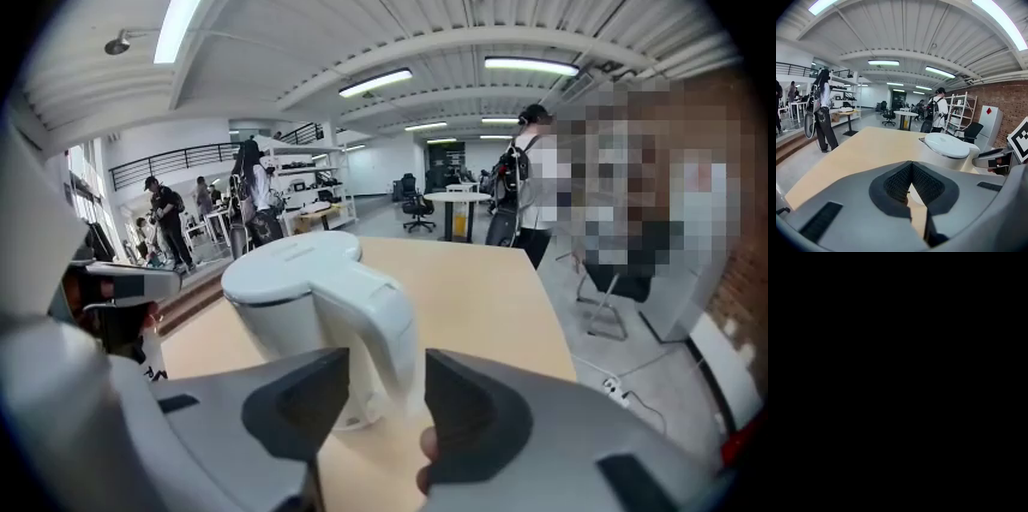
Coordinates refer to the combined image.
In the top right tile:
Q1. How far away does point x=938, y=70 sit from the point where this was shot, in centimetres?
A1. 207.8 centimetres

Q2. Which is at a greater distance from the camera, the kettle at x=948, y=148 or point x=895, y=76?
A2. point x=895, y=76

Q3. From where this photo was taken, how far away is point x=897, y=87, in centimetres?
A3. 515.2 centimetres

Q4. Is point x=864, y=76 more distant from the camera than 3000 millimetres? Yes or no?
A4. yes

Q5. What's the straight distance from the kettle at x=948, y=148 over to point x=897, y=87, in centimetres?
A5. 578.4 centimetres

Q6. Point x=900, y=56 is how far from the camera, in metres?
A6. 1.926 metres

